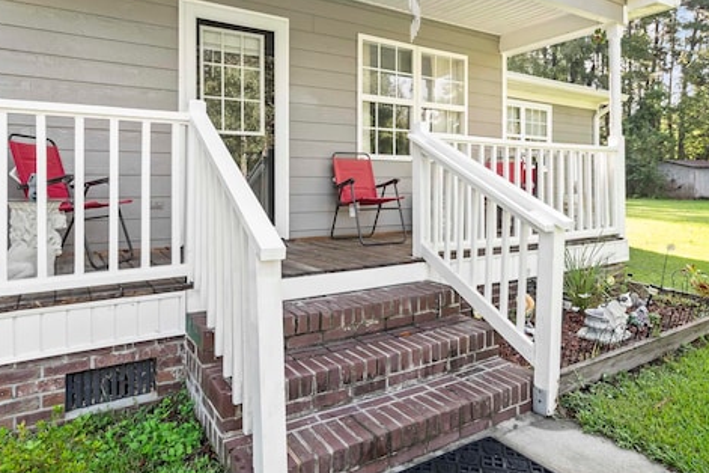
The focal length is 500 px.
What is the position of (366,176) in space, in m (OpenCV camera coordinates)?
(0.11, -0.58, 4.89)

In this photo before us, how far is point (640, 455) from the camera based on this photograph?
222 centimetres

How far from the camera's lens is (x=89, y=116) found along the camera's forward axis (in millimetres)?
2412

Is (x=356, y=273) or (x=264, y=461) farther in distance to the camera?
(x=356, y=273)

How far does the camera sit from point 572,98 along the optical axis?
927 centimetres

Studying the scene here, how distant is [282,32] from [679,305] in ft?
13.6

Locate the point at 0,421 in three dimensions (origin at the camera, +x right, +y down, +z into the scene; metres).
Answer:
(-1.63, 0.85, 2.22)

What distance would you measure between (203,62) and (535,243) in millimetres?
3240

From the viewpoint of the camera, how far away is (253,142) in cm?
458

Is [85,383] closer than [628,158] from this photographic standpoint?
Yes

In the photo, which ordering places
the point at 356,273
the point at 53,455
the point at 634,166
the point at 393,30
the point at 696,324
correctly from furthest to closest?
1. the point at 634,166
2. the point at 393,30
3. the point at 696,324
4. the point at 356,273
5. the point at 53,455

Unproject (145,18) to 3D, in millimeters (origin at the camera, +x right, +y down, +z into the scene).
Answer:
(-1635, -1694, 3847)

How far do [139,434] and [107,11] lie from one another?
3.10 metres

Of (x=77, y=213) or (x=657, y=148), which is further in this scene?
(x=657, y=148)

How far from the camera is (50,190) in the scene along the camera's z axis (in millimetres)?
3130

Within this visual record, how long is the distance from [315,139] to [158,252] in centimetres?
198

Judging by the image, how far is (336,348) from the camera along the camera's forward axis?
2506 mm

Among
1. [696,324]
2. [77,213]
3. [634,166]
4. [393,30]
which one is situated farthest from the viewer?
[634,166]

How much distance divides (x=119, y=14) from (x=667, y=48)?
29.7 m

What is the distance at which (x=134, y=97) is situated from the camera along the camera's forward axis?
3832 millimetres

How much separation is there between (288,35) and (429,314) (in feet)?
9.71

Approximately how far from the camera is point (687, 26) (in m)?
25.4

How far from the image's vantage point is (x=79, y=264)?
2373mm
